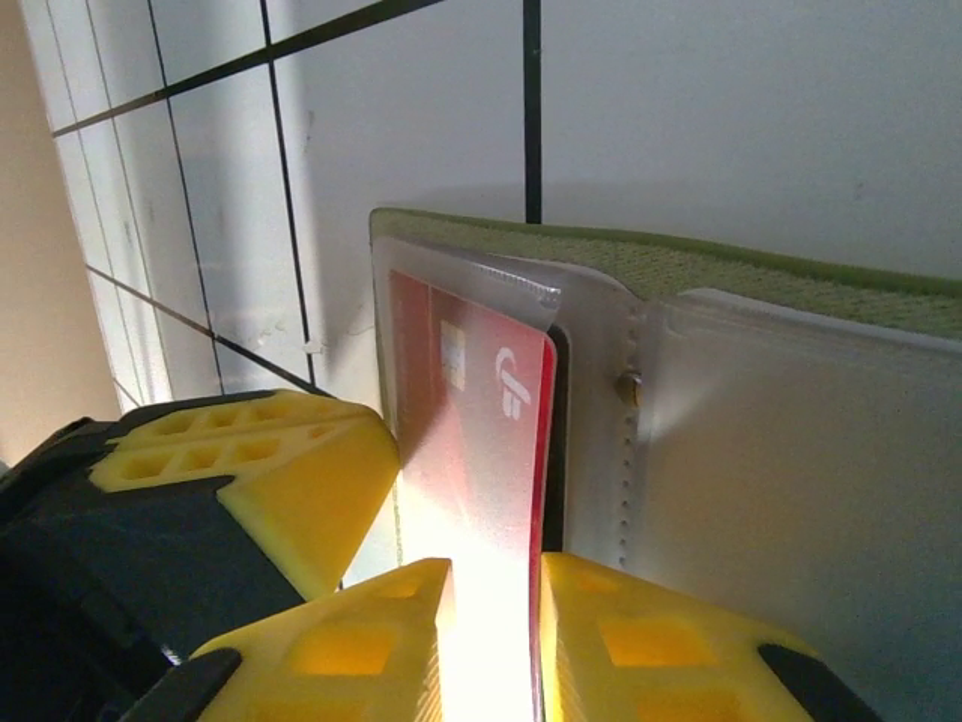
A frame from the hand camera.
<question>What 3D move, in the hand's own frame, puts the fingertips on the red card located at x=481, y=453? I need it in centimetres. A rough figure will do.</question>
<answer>0cm left, 0cm up and 4cm forward</answer>
